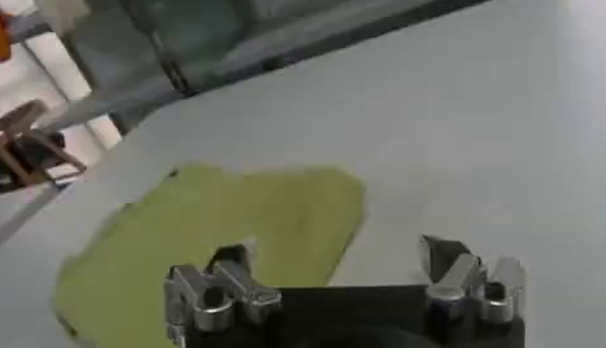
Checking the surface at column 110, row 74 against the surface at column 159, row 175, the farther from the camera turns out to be the surface at column 110, row 74.
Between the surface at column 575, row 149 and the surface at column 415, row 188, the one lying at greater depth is the surface at column 415, row 188.
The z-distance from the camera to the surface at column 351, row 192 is 32cm.
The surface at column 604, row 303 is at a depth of 18cm.
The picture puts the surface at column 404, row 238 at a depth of 27cm.
